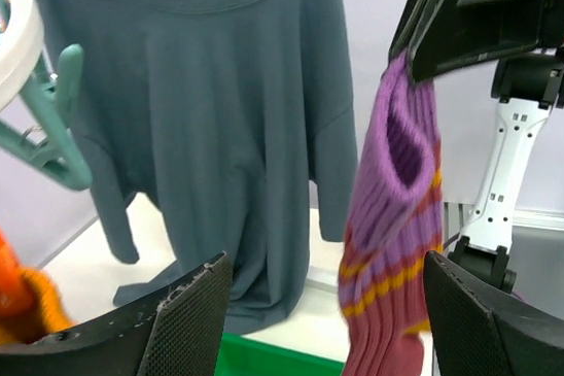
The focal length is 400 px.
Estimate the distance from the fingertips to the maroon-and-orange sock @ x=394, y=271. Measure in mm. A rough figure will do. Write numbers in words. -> Twenty-nine millimetres
